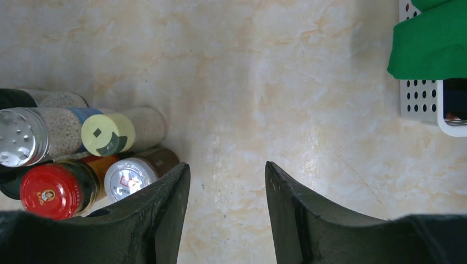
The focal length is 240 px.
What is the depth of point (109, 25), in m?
0.356
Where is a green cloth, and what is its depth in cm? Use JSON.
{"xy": [428, 54], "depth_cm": 21.9}
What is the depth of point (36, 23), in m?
0.371
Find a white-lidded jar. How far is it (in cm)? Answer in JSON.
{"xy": [39, 130], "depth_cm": 22.8}
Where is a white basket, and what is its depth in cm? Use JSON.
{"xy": [422, 101], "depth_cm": 26.1}
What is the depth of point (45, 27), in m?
0.370
